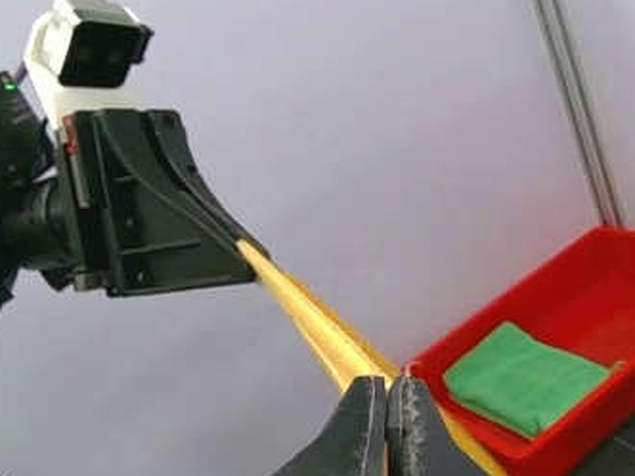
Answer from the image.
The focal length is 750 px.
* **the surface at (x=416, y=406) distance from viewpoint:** 118 mm
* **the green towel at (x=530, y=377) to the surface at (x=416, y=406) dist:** 895 mm
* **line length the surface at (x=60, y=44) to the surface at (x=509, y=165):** 774 mm
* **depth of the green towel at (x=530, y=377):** 958 mm
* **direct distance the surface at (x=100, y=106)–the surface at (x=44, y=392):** 544 mm
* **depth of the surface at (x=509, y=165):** 1074 mm
